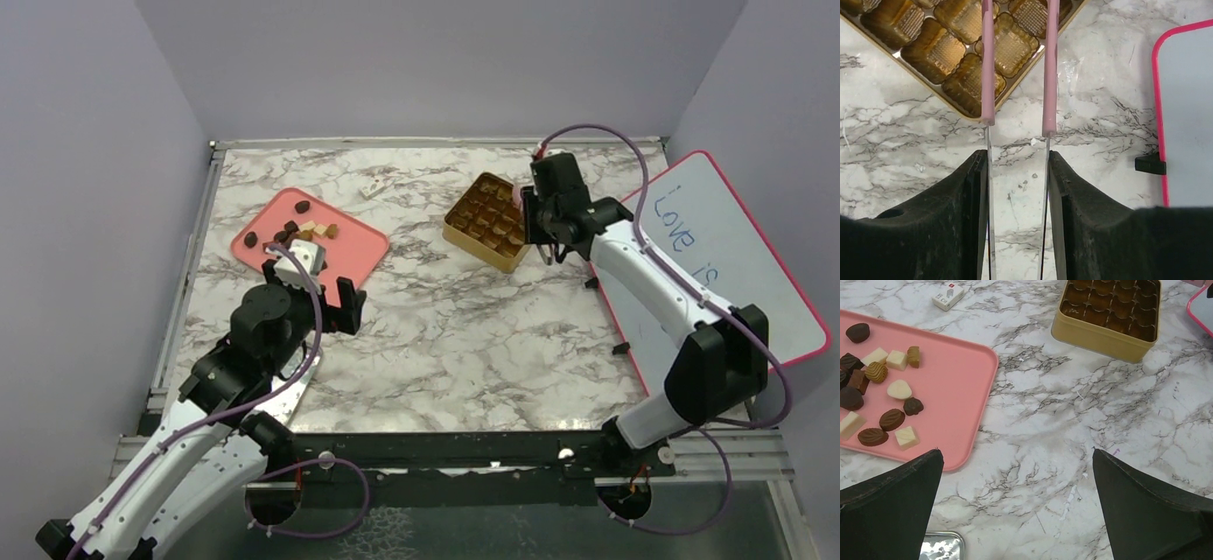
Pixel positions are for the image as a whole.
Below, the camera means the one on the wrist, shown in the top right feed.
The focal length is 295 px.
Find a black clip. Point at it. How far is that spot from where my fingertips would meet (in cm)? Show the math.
Where the fingertips would meet: pixel (1019, 156), depth ~ 14.9 cm
Black clip: pixel (1150, 164), depth ~ 29.1 cm
Forward = object depth - fingertip depth = 29.1 - 14.9 = 14.2 cm
Right of the fingertips ~ 12.5 cm
Down from the fingertips ~ 2.6 cm
Distance = sqrt(forward**2 + right**2 + down**2) = sqrt(14.2**2 + 12.5**2 + 2.6**2) = 19.1 cm
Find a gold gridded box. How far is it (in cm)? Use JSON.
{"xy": [933, 49], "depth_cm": 28.7}
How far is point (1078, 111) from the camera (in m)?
0.310
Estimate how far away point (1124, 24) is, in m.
0.302
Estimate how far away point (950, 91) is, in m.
0.260
